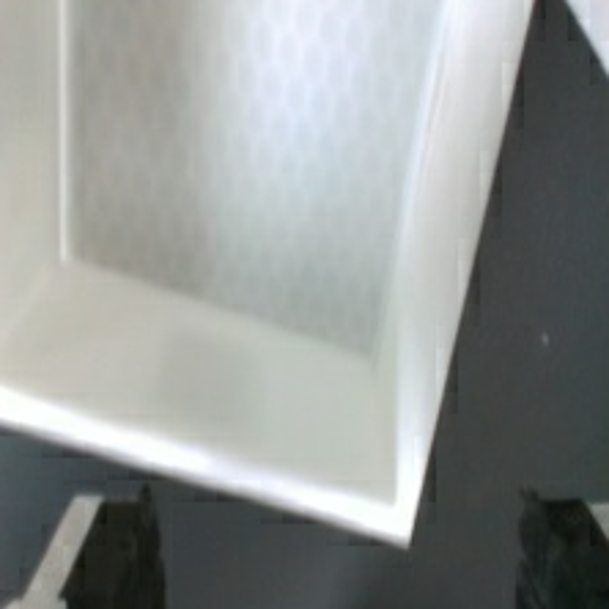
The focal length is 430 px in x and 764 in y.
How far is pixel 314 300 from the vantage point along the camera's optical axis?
13.6 centimetres

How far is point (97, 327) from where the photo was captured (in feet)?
0.394

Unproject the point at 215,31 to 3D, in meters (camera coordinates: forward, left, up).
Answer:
(0.117, 0.024, 0.042)

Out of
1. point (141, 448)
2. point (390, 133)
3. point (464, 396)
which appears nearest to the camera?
point (141, 448)

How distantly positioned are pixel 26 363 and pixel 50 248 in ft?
0.089

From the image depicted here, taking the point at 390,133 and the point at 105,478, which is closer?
the point at 390,133

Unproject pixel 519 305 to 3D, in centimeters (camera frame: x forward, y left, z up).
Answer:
(13.7, -6.8, 0.0)

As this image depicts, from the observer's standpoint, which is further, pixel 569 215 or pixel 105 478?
pixel 105 478

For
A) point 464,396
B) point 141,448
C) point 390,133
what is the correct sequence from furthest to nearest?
point 464,396, point 390,133, point 141,448

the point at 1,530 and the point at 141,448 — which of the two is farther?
the point at 1,530

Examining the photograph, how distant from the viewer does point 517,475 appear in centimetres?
15.3

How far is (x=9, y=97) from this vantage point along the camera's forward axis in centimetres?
11.1

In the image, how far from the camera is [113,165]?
12.6 cm

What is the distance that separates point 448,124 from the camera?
0.119 meters

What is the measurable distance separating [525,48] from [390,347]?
6.0 cm

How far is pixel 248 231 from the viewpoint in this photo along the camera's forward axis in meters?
0.130

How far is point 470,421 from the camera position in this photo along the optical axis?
147 millimetres

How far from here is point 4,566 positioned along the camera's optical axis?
16.2 centimetres

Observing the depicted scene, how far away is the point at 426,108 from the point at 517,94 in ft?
0.085

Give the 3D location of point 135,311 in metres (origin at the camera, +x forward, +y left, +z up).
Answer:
(0.128, 0.049, -0.001)

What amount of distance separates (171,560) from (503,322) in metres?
0.125

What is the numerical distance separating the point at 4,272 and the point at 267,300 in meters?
0.070

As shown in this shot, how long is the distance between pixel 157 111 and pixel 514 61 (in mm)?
100
